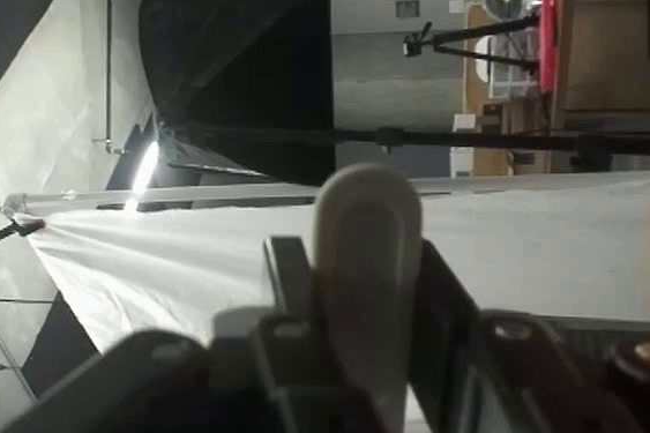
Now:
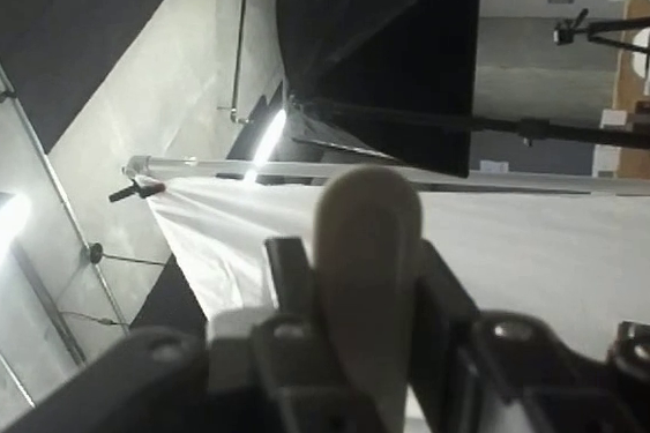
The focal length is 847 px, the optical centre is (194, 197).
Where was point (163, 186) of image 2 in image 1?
[43, 222]
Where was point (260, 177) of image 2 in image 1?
[140, 205]
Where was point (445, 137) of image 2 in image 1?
[311, 151]
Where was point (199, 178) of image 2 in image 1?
[79, 211]
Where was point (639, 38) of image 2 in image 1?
[479, 46]
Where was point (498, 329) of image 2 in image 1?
on the gripper
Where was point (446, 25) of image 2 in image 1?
[302, 45]
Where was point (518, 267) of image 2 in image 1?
hidden
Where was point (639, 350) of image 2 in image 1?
on the gripper
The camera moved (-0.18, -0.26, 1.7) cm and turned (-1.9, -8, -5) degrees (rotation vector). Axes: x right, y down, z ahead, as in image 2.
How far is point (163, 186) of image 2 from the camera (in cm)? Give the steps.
Same point in image 1: (43, 222)
Lens distortion: small
Corrected for the turn = (43, 222) rotated by (1.9, 8, 5) degrees = (162, 186)
Disparity in x = 162 − 163 = -1 px, too small to triangulate
Estimated depth ≈ 206.8 cm
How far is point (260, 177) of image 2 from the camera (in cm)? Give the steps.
Same point in image 1: (140, 205)
Lens distortion: small
Corrected for the turn = (140, 205) rotated by (1.9, 8, 5) degrees = (259, 177)
Disparity in x = 259 − 260 = -1 px, too small to triangulate
Estimated depth ≈ 234.0 cm
